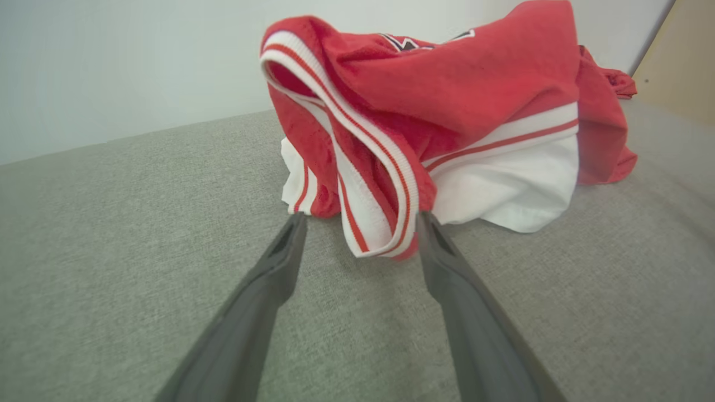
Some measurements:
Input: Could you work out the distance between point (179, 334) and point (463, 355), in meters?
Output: about 0.116 meters
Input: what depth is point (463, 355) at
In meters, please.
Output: about 0.065 meters
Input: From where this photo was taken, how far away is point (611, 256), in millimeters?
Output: about 162 millimeters
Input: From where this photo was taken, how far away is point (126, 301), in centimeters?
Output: about 12.2 centimeters
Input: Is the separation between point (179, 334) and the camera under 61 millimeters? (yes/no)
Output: no
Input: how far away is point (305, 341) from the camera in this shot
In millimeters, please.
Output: about 116 millimeters
